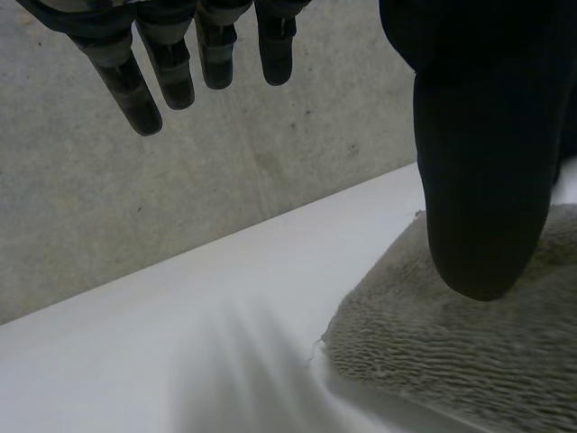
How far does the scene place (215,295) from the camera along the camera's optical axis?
446 mm

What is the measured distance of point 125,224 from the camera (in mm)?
591

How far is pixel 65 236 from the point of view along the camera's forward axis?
0.56 meters

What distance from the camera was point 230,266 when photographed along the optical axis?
51.4cm

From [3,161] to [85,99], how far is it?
0.15 metres

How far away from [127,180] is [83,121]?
10.9 cm

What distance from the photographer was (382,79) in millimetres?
714

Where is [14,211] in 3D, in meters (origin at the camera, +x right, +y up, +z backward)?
(-0.418, 0.012, -0.533)

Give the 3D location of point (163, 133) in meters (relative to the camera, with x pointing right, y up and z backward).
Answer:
(-0.209, 0.142, -0.587)

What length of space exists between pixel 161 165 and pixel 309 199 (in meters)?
0.28

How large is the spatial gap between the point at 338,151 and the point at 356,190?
0.09 m

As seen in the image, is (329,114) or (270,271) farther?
(329,114)

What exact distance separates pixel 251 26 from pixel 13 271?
555 mm

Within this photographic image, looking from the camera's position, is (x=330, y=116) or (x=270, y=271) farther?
(x=330, y=116)

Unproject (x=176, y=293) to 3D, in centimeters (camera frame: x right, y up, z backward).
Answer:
(-15.4, -10.1, -48.2)

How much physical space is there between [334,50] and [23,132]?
0.54 meters

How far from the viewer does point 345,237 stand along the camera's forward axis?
49.0cm

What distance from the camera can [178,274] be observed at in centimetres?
54.2

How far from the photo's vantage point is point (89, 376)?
1.187 ft

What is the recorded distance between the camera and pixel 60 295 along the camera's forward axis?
572mm
